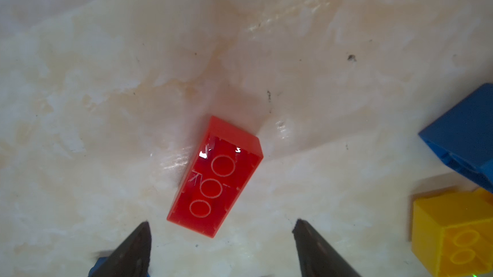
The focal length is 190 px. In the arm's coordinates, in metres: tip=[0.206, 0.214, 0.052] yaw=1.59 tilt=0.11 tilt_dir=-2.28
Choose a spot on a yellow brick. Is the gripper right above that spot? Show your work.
Yellow brick: pixel (450, 237)
Spot straight below the gripper: (223, 198)
Offset right in the image ≈ 0.139 m
Offset up in the image ≈ -0.024 m
Image right, in the arm's axes = (cos(yaw), sin(yaw)) = (cos(1.59), sin(1.59)) = (-0.019, 1.000)
Image up, in the arm's axes = (-sin(yaw), cos(yaw)) = (-1.000, -0.019)
Move = offset right × image right + offset up × image up = 0.139 × (-0.019, 1.000) + (-0.024) × (-1.000, -0.019) = (0.021, 0.139) m
Target = tip + move = (0.206, 0.214) + (0.021, 0.139) = (0.227, 0.353) m
Length of the move = √(0.021² + 0.139²) = 0.141 m
Lined up (within 0.02 m)? 0.141 ≥ 0.02, so no
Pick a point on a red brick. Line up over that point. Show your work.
Red brick: pixel (214, 178)
Spot straight below the gripper: (223, 198)
Offset right in the image ≈ -0.005 m
Offset up in the image ≈ 0.014 m
Image right, in the arm's axes = (cos(yaw), sin(yaw)) = (cos(1.59), sin(1.59)) = (-0.019, 1.000)
Image up, in the arm's axes = (-sin(yaw), cos(yaw)) = (-1.000, -0.019)
Move = offset right × image right + offset up × image up = -0.005 × (-0.019, 1.000) + 0.014 × (-1.000, -0.019) = (-0.014, -0.005) m
Target = tip + move = (0.206, 0.214) + (-0.014, -0.005) = (0.192, 0.209) m
Length of the move = √((-0.014)² + (-0.005)²) = 0.015 m
Lined up before moving (within 0.02 m)? 0.015 < 0.02, so yes
